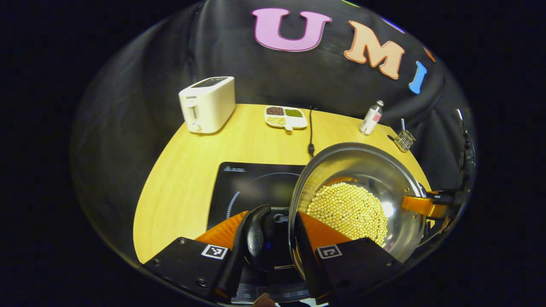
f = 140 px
When you look at this photo, can you tell me which of the two, the point at x=378, y=179 or the point at x=164, y=108, is positioned farther away from the camera that took it? Tell me briefly. Answer: Farther: the point at x=164, y=108
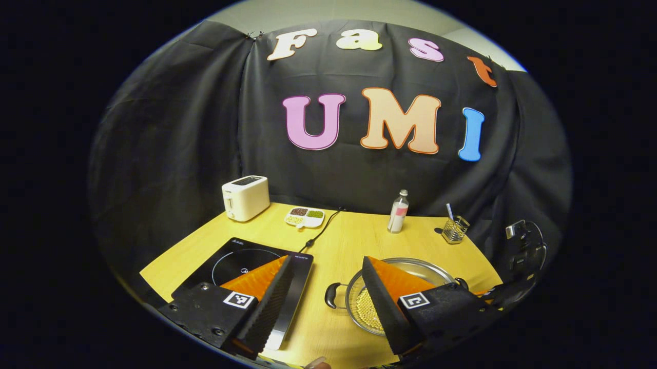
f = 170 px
When you look at this photo, can you tell me which of the two, the point at x=426, y=148 or the point at x=219, y=280, is positioned farther away from the camera that took it? Tell me briefly. Answer: Farther: the point at x=426, y=148
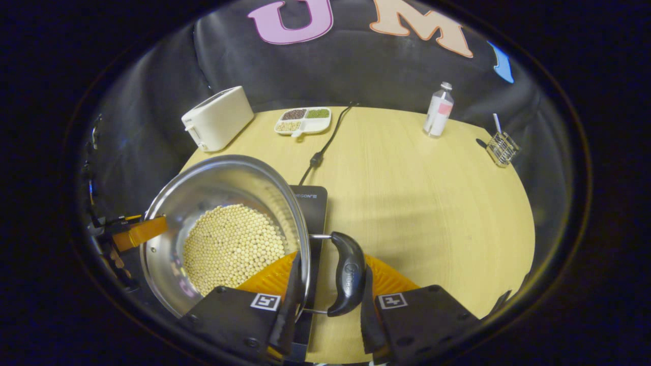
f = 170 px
When you look at this photo, can you tell me which of the two, the point at x=287, y=127 or the point at x=262, y=93, is positioned farther away from the camera that took it? Tell me briefly. Answer: Farther: the point at x=262, y=93
